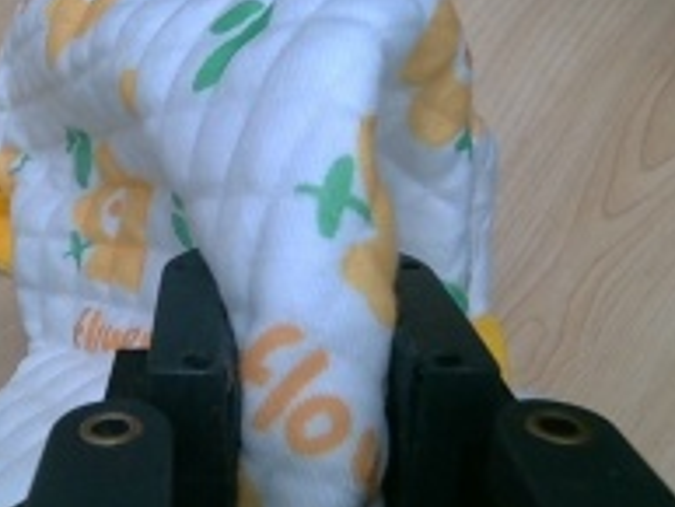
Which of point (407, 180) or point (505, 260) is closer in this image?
point (407, 180)

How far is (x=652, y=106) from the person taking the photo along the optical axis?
1.113ft

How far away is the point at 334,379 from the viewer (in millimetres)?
81

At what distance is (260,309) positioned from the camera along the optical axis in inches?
3.28

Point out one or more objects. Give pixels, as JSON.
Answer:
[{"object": "cloth", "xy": [243, 110]}]

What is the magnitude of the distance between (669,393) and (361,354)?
247 millimetres

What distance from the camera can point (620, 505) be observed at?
6.6 cm

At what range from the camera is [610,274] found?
1.019 ft

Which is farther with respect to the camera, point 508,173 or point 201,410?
point 508,173

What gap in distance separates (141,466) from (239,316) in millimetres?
25

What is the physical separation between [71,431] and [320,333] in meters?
0.028

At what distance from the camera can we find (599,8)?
35.4 centimetres

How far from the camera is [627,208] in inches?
12.67

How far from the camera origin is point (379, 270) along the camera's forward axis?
3.40 inches

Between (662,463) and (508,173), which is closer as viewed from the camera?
(662,463)

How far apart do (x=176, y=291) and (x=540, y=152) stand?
25.9cm

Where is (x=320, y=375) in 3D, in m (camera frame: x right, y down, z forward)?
(-0.002, 0.013, 0.081)

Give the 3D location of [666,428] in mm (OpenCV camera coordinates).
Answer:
(116, 63, 293)
